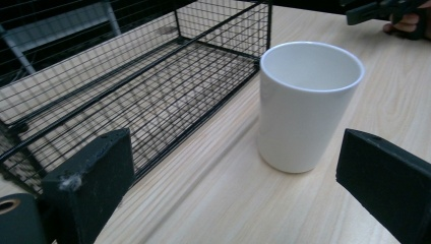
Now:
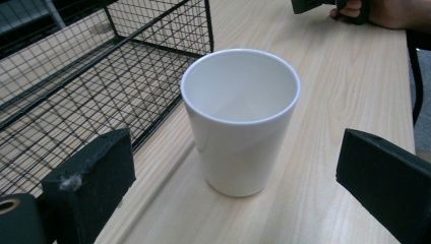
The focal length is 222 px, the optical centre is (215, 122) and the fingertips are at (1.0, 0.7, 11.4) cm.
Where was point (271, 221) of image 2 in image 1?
[320, 196]
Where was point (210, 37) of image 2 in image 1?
[268, 40]
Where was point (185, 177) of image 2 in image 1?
[241, 152]
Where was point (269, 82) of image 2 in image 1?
[331, 72]
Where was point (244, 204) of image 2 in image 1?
[295, 180]
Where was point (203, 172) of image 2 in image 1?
[258, 150]
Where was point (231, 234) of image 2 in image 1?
[282, 201]
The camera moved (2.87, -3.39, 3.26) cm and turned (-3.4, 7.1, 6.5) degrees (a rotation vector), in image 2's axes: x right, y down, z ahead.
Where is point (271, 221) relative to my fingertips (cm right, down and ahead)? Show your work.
In image 1: (320, 196)
Lens distortion: small
Corrected for the turn = (320, 196) rotated by (3.4, -7.1, -6.5) degrees = (293, 168)
Parallax in y = 168 - 221 = -53 px
Pixels from centre = 168 - 122 = 46 px
Depth = (focal length × move down - pixels from centre × move ahead) / parallax = (222 × (-3.39) - 46 × 3.26) / (-53) = (-752.58 - 149.96) / (-53) = -902.54 / (-53) = 17.0 cm
Right of the camera ≈ 4.4 cm
Down from the camera ≈ 7.7 cm
From the fingertips = (right, down, depth) - fingertips = (4.4, 7.7, 17.0) - (1.0, 0.7, 11.4) = (3.4, 7.0, 5.6) cm
Between the fingers? no
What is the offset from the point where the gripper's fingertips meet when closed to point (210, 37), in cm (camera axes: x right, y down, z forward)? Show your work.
In image 1: (268, 40)
Lens distortion: small
Corrected for the turn = (268, 40) rotated by (3.4, -7.1, -6.5) degrees = (230, 22)
Parallax in x = 230 - 210 = 20 px
Pixels from centre = 230 - 215 = 15 px
Depth = (focal length × move right - pixels from centre × move ahead) / parallax = (222 × 2.87 - 15 × 3.26) / 20 = (637.14 - 48.9) / 20 = 588.24 / 20 = 29.4 cm
Right of the camera ≈ -0.6 cm
Down from the camera ≈ -11.4 cm
From the fingertips = (right, down, depth) - fingertips = (-0.6, -11.4, 29.4) - (1.0, 0.7, 11.4) = (-1.6, -12.1, 18.0) cm
Between the fingers? no
